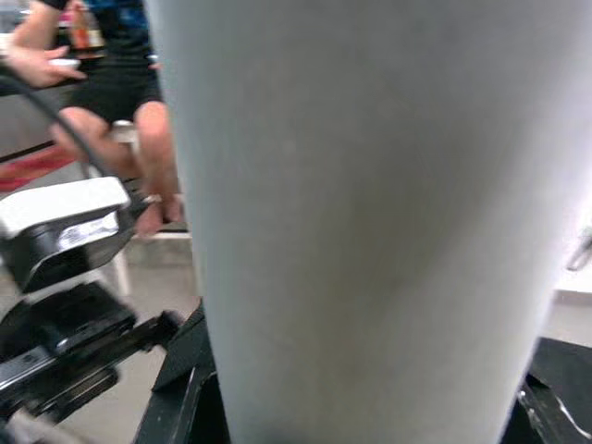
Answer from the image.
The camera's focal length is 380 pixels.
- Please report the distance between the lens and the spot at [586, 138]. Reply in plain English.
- Roughly 41mm.
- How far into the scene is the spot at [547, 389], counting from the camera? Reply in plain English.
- 65mm.
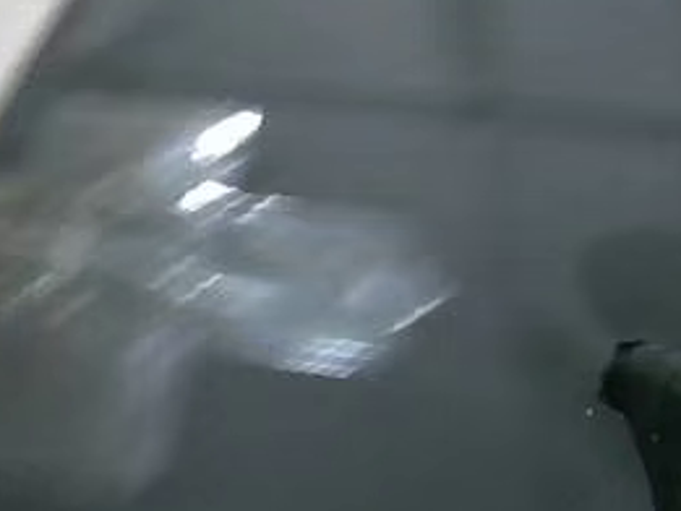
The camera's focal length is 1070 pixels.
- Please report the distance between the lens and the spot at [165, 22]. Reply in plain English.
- Roughly 424mm.
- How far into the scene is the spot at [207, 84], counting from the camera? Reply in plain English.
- 387mm.
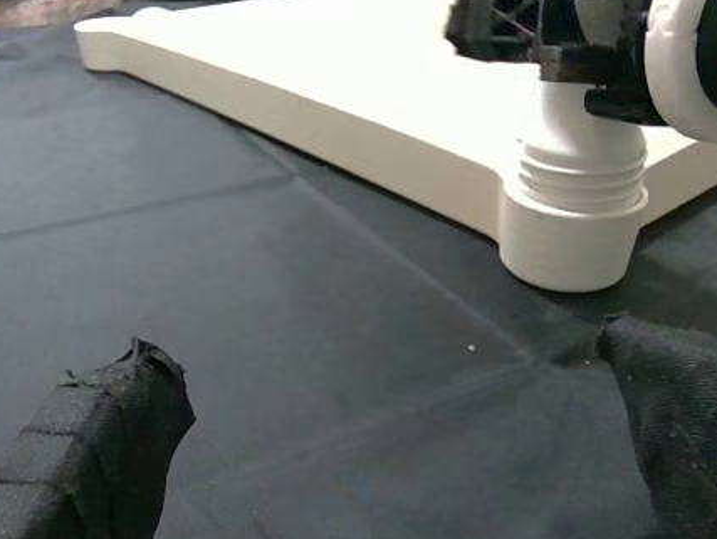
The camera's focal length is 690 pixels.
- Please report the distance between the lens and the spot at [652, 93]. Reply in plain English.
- Roughly 195mm.
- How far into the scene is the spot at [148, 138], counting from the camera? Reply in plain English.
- 449mm.
